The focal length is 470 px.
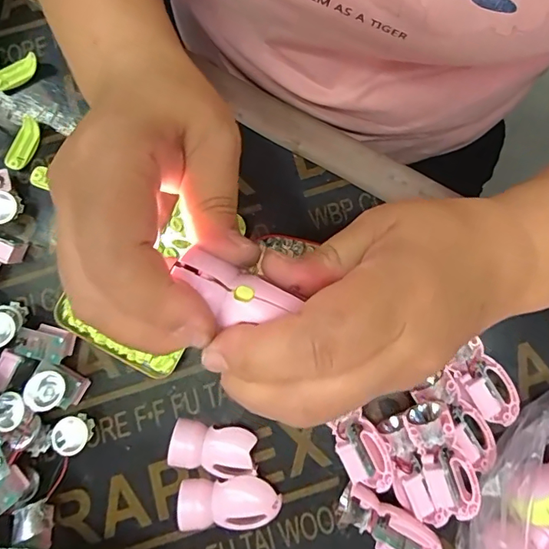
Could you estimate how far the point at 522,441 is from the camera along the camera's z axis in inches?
12.46

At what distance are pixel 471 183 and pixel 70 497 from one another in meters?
0.452

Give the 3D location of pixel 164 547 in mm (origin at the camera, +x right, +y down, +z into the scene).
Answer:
(-70, 175, 370)

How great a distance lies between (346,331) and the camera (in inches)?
6.34

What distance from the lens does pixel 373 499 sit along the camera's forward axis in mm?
335

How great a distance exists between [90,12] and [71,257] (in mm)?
139

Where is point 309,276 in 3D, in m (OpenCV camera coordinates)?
(0.015, -0.002, 0.184)

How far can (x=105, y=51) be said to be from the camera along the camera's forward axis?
0.709ft

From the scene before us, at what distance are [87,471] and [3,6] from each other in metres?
0.363

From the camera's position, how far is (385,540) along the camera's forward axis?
1.082 ft

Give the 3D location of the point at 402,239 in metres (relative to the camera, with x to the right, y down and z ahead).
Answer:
(0.052, -0.016, 0.184)

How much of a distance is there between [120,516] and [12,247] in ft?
0.658

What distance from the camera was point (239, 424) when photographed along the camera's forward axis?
1.173 feet

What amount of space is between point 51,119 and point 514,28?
0.335m

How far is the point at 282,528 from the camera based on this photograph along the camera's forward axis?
1.184 ft

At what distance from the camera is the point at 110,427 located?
369 mm

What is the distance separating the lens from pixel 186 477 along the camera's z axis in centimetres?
36.5

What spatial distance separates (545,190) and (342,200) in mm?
150
